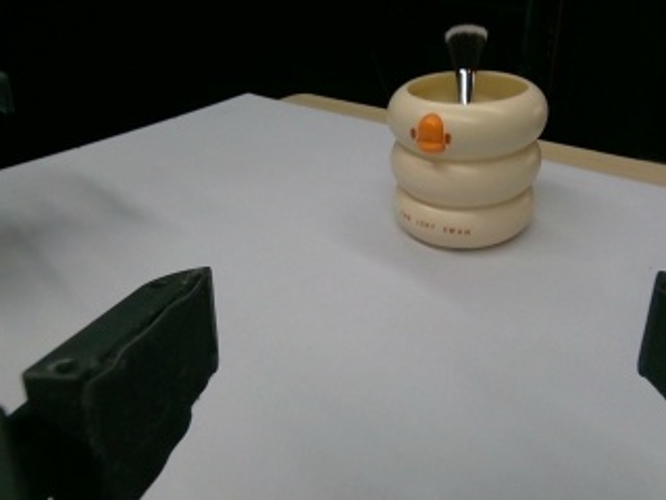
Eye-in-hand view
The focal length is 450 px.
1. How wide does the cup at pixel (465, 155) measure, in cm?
9.7 centimetres
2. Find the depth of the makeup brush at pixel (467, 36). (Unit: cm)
30.6 centimetres
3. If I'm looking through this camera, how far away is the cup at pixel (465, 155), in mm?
267 millimetres
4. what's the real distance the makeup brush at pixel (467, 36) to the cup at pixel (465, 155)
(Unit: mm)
98 millimetres
